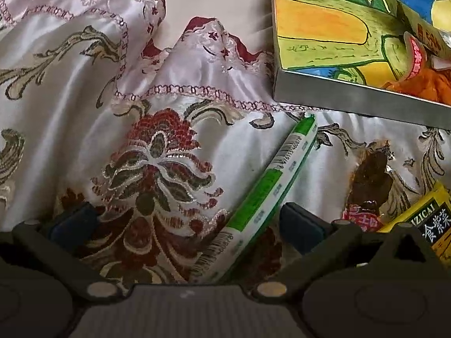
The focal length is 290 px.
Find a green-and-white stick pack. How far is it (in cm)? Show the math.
Pixel: (266, 196)
Opposite edges: (246, 194), (272, 213)
Apparent size = sqrt((272 - 246)^2 + (213 - 194)^2) = 32 px
Real size: about 1.7 cm
Distance = focal length * real size / apparent size = 290 * 1.7 / 32 = 15.4 cm
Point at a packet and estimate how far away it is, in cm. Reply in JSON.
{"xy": [428, 229], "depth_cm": 12.1}
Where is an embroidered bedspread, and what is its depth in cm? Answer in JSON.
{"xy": [29, 105], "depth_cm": 13.6}
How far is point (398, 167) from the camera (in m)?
0.17
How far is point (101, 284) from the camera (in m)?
0.06
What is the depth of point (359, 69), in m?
0.24
